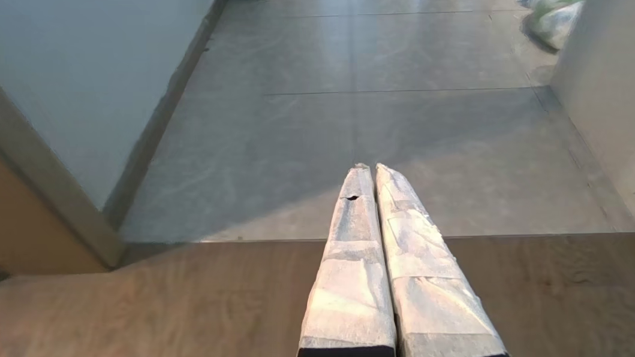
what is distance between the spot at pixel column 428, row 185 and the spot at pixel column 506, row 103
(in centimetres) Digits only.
47.2
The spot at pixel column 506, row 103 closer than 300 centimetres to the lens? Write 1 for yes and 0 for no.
1
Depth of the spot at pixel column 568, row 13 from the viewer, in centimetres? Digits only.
141.5
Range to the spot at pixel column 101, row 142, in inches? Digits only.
37.5
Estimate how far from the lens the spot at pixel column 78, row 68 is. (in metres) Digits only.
0.879
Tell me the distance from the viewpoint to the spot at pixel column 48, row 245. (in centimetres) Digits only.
83.1
